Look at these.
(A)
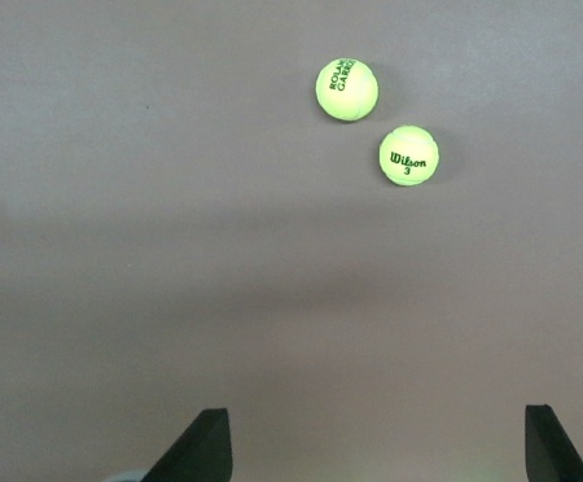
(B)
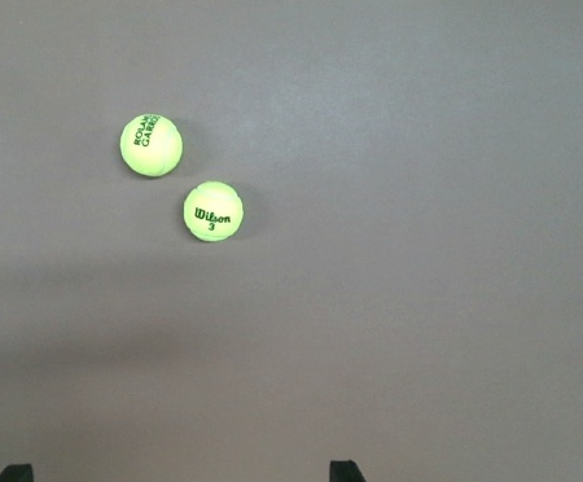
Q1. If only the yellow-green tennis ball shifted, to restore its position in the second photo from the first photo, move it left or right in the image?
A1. Left

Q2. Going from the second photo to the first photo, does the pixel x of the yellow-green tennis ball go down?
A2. No

